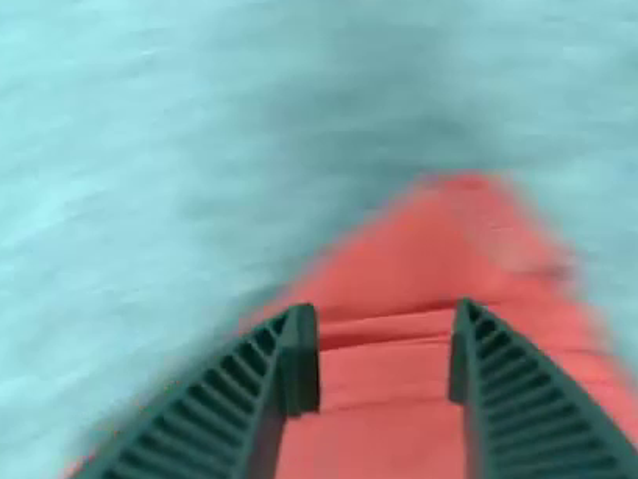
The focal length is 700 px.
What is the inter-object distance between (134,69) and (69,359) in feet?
0.344

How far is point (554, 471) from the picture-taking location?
0.086 m

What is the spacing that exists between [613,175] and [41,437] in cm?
21.4

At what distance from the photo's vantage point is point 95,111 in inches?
10.18

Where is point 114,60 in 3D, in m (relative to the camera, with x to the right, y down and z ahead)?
(-0.075, -0.066, 0.260)

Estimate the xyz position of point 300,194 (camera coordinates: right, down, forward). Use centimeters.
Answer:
(-0.7, -1.6, 24.8)

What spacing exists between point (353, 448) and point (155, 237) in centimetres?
9.9

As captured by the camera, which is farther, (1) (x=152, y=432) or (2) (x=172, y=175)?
(2) (x=172, y=175)

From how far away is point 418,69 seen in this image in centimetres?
25.0

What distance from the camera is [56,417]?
0.247 metres

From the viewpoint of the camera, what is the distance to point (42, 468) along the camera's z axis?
0.246 meters

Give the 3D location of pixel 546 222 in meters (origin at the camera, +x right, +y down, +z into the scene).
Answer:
(0.079, -0.006, 0.239)

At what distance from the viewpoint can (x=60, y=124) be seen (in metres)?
0.259

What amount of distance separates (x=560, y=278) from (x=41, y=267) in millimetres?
180

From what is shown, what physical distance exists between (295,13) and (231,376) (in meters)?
0.177

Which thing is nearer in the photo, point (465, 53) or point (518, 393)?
point (518, 393)

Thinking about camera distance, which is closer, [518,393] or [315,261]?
[518,393]

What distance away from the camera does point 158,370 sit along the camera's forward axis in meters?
0.246

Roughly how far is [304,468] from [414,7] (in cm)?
16.6

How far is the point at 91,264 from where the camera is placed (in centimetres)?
25.2

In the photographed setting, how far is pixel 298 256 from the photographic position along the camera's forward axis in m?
0.246
